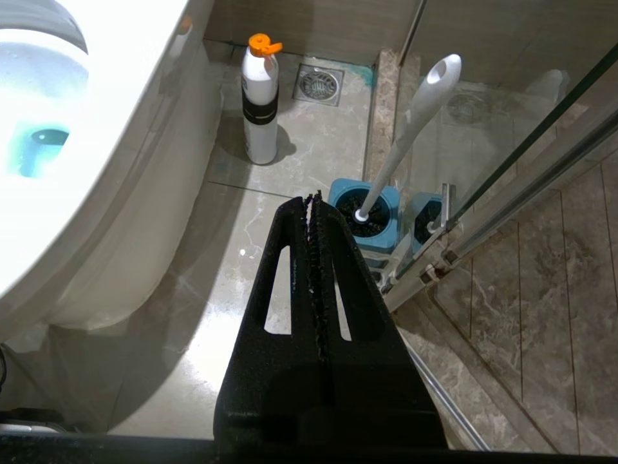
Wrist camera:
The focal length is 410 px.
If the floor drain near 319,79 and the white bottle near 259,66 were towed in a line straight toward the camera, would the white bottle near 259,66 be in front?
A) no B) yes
B
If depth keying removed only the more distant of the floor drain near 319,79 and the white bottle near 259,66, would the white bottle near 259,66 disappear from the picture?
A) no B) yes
A
